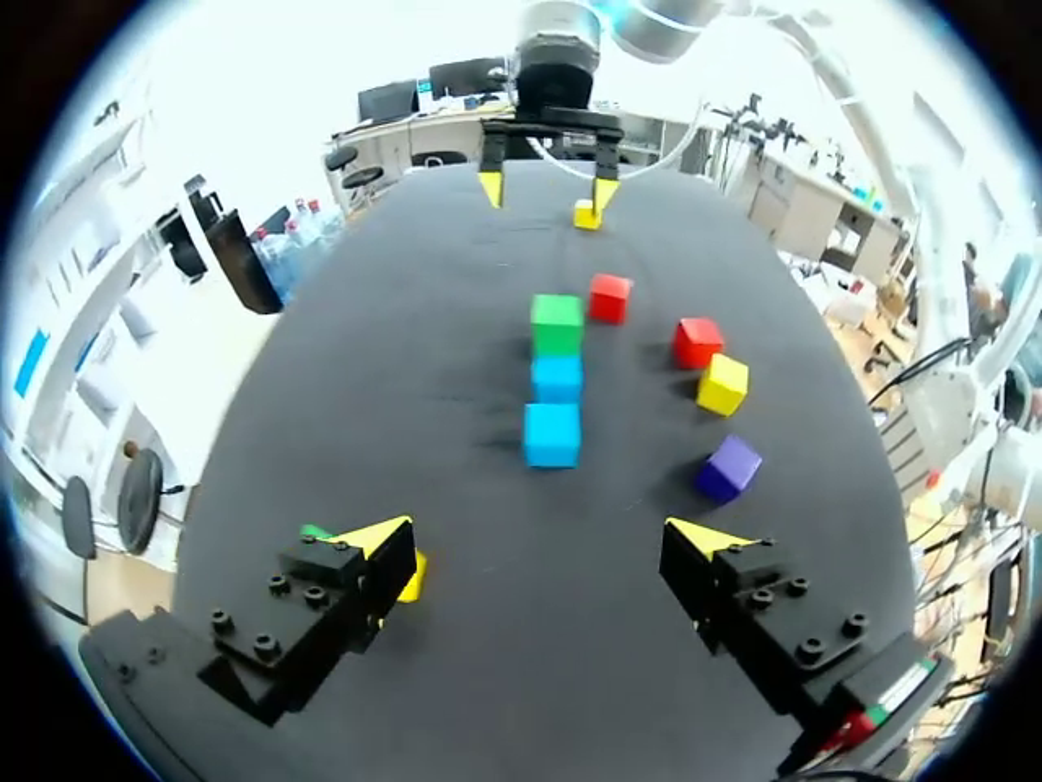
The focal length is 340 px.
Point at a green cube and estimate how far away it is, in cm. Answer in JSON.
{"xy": [556, 313], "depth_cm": 21.8}
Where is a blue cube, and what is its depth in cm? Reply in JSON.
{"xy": [551, 424], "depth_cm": 20.6}
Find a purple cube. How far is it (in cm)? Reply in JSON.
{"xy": [725, 476], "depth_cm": 18.2}
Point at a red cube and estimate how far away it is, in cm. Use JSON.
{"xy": [609, 292], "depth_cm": 28.0}
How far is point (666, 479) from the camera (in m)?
0.213
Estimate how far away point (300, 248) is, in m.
1.333
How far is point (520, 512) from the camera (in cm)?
20.3
